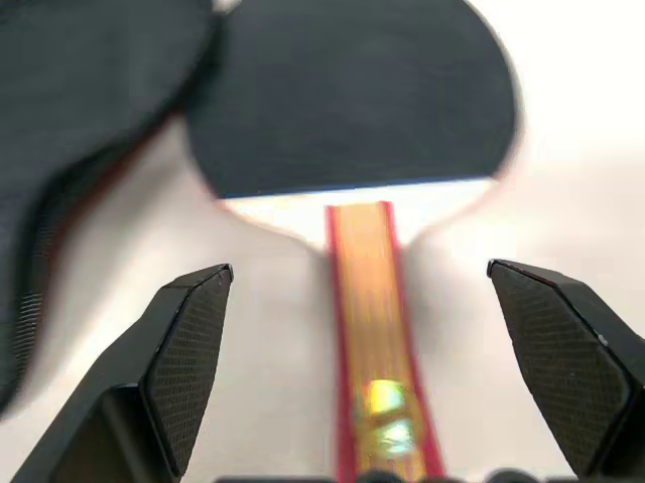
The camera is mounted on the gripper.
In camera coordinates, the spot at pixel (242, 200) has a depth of 17.1 cm.
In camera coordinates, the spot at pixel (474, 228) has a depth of 16.4 cm.
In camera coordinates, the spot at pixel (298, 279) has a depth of 16.1 cm.
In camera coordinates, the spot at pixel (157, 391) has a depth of 6.2 cm.
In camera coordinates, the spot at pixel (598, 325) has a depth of 6.7 cm.
